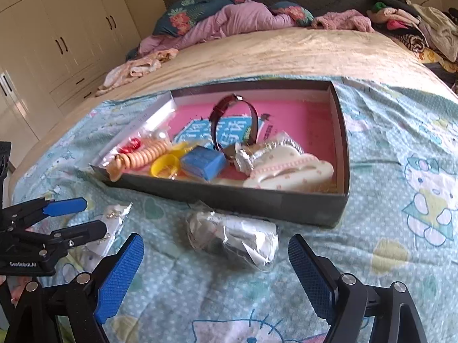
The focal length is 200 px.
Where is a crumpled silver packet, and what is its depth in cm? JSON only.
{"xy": [234, 237], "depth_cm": 14.2}
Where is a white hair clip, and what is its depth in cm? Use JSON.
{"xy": [290, 171], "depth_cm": 15.7}
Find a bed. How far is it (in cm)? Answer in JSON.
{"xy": [284, 55], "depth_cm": 50.8}
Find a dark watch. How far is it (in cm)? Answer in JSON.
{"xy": [234, 121], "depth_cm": 28.0}
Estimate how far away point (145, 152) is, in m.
0.22
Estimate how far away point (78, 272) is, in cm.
18.3
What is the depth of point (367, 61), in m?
0.39
